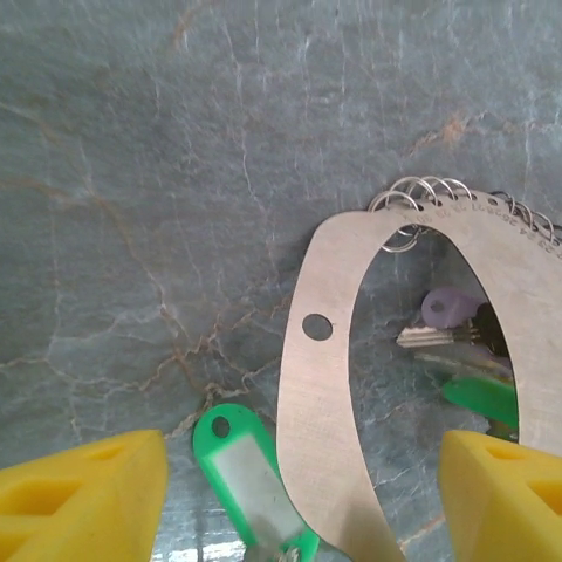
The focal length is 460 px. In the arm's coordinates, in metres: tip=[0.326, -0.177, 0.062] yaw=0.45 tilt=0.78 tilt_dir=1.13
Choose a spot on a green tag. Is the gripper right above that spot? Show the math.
Green tag: pixel (241, 463)
Spot straight below the gripper: (196, 403)
Gap right in the picture ≈ 0.008 m
Gap up in the picture ≈ -0.016 m
Picture right, in the arm's axes = (cos(yaw), sin(yaw)) = (cos(0.45), sin(0.45)) = (0.900, 0.435)
Picture up, in the arm's axes = (-sin(yaw), cos(yaw)) = (-0.435, 0.900)
Move = gap right × picture right + gap up × picture up = 0.008 × (0.900, 0.435) + (-0.016) × (-0.435, 0.900) = (0.014, -0.011) m
Goal = tip + move = (0.326, -0.177) + (0.014, -0.011) = (0.340, -0.188) m
Distance to move = √(0.014² + (-0.011)²) = 0.018 m
Lined up (within 0.02 m)? 0.018 < 0.02, so yes
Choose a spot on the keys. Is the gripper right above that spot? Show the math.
Keys: pixel (449, 334)
Spot straight below the gripper: (196, 403)
Gap right in the picture ≈ 0.108 m
Gap up in the picture ≈ 0.014 m
Picture right, in the arm's axes = (cos(yaw), sin(yaw)) = (cos(0.45), sin(0.45)) = (0.900, 0.435)
Picture up, in the arm's axes = (-sin(yaw), cos(yaw)) = (-0.435, 0.900)
Move = gap right × picture right + gap up × picture up = 0.108 × (0.900, 0.435) + 0.014 × (-0.435, 0.900) = (0.091, 0.060) m
Goal = tip + move = (0.326, -0.177) + (0.091, 0.060) = (0.417, -0.117) m
Distance to move = √(0.091² + 0.060²) = 0.109 m
Lined up (within 0.02 m)? 0.109 ≥ 0.02, so no
